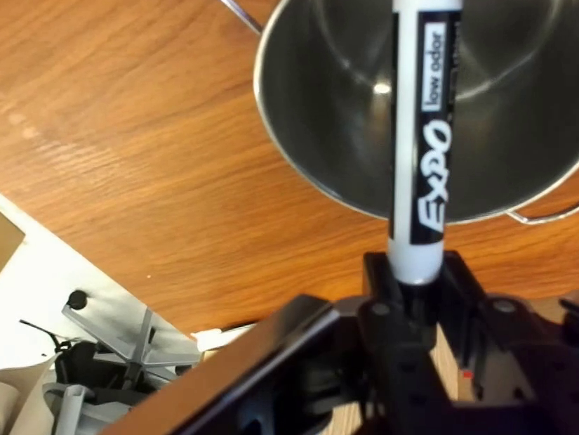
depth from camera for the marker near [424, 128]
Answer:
about 12.7 centimeters
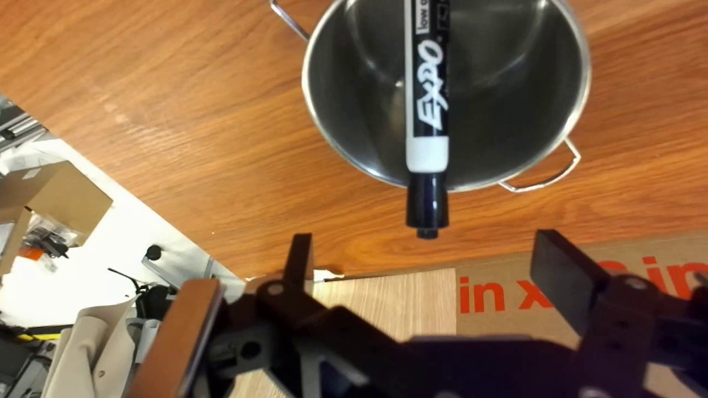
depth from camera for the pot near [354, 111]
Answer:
about 19.2 centimeters
